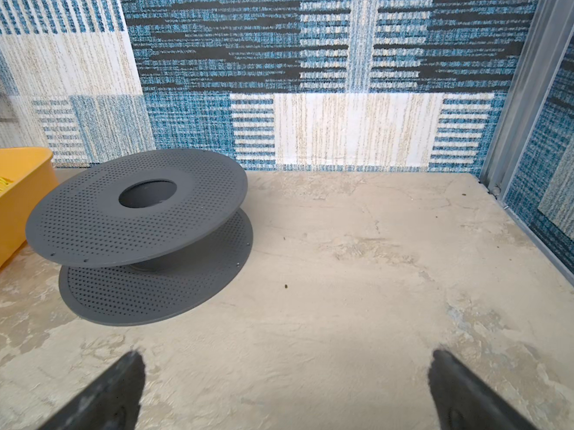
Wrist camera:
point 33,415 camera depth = 20.1 cm
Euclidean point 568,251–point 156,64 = 60.5 cm
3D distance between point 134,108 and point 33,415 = 41.3 cm
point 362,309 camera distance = 26.1 cm
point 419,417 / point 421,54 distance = 40.8 cm
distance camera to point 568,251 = 35.3 cm
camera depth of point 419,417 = 19.5 cm
